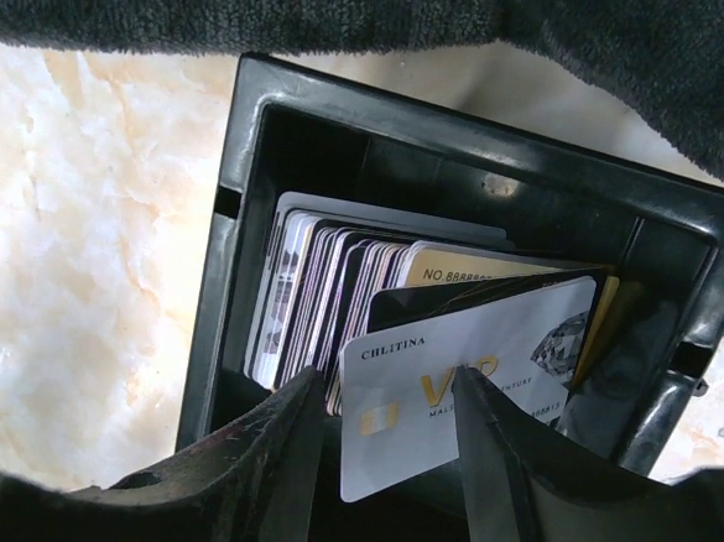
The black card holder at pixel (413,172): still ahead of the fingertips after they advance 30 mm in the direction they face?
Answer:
Yes.
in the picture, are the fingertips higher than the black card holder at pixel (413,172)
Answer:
No.
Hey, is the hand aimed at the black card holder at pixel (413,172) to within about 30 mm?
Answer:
Yes.
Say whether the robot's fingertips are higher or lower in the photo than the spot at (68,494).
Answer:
Higher.
